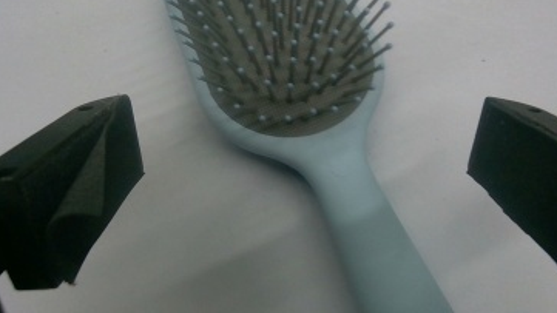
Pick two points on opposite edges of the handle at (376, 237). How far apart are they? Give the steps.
Physical span: about 2.0 cm
Opposite edges: (342, 257), (400, 225)
Span in the image = sqrt((400 - 342)^2 + (257 - 225)^2) = 66 px
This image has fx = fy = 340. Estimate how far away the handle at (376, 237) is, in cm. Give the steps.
Depth = focal length * physical span / span in the image = 340 * 2.0 / 66 = 10.3 cm
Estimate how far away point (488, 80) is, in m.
0.143
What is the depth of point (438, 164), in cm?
13.1
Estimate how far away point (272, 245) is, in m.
0.120
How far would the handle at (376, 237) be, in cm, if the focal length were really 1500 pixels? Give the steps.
Depth = focal length * physical span / span in the image = 1500 * 2.0 / 66 = 45.5 cm
